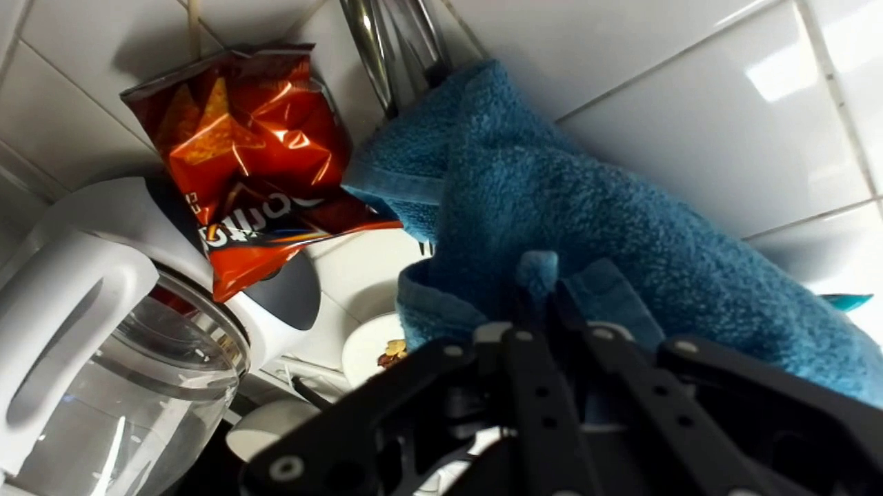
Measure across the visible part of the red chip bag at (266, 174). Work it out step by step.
Actual size ≈ 10.6 cm
Opposite edges: (212, 56), (301, 249)
Apparent size = sqrt((301 - 212)^2 + (249 - 56)^2) = 213 px
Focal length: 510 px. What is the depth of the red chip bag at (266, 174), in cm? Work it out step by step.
Distance = focal length * actual size / apparent size = 510 * 10.6 / 213 = 25.4 cm
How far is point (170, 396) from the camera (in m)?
0.414
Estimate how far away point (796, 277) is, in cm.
27.5
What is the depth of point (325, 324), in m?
0.432
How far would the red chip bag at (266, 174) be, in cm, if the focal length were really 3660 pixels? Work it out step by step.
Distance = focal length * actual size / apparent size = 3660 * 10.6 / 213 = 182.1 cm
